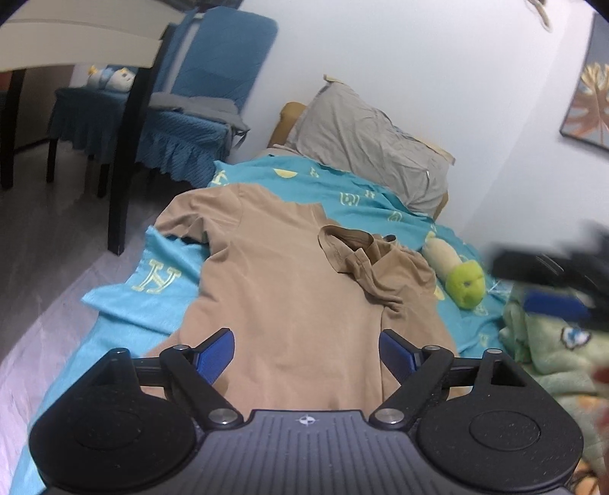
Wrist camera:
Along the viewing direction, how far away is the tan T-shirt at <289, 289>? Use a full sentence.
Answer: In this image, the depth of the tan T-shirt at <289, 289> is roughly 0.306 m.
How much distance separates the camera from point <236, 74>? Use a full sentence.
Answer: Judging by eye, point <236, 74> is 1.030 m from the camera.
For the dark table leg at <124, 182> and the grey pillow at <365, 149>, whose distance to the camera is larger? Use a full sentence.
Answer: Of the two, the dark table leg at <124, 182> and the grey pillow at <365, 149>, the farther is the grey pillow.
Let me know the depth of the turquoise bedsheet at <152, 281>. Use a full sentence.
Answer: The camera sees the turquoise bedsheet at <152, 281> at a depth of 0.267 m.
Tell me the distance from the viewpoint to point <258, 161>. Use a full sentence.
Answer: From where the picture was taken, point <258, 161> is about 0.689 m away.
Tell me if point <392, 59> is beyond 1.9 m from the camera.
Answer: no
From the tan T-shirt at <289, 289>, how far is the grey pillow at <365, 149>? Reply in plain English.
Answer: Straight-line distance, the tan T-shirt at <289, 289> to the grey pillow at <365, 149>: 0.873 m.
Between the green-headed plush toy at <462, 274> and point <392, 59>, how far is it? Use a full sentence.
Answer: Point <392, 59> and the green-headed plush toy at <462, 274> sit about 1.040 m from each other.
